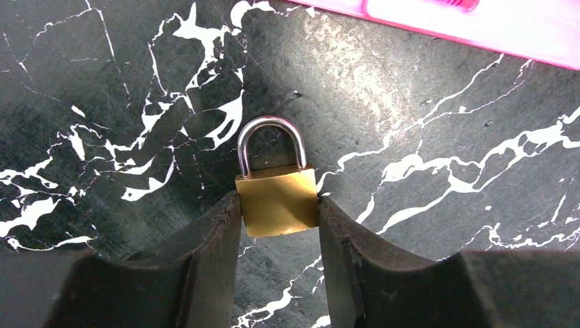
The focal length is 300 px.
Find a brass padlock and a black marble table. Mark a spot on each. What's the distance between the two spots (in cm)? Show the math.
Brass padlock: pixel (277, 198), depth ≈ 14.0 cm
Black marble table: pixel (424, 116), depth ≈ 13.8 cm
Offset in the image plane ≈ 7.9 cm
Depth offset = 14.0 - 13.8 = 0.2 cm
Total distance = √(offset in the image plane² + depth offset²) = √(7.9² + 0.2²) = 7.9 cm
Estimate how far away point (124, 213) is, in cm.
15.1
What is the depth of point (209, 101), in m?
0.13
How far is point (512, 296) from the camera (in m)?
0.03
